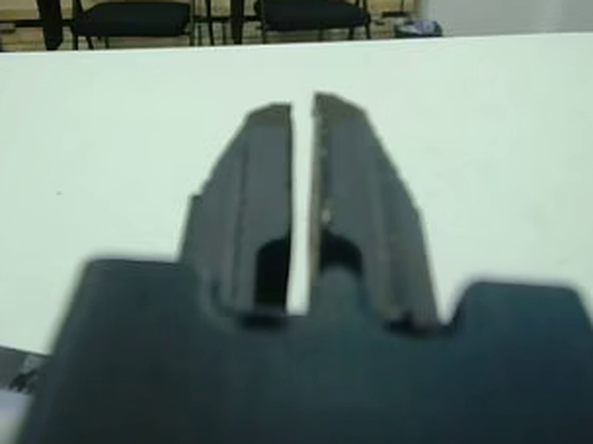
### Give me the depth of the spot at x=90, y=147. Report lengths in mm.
Maybe 381 mm.

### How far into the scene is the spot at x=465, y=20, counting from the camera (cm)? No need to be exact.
Depth: 256 cm.

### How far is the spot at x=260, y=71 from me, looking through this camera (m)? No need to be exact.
Depth: 0.51 m.

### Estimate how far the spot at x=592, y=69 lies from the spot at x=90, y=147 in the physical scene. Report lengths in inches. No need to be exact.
I'd say 17 in.

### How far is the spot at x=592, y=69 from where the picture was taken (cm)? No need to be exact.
Depth: 51 cm.

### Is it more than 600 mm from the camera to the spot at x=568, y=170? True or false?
false

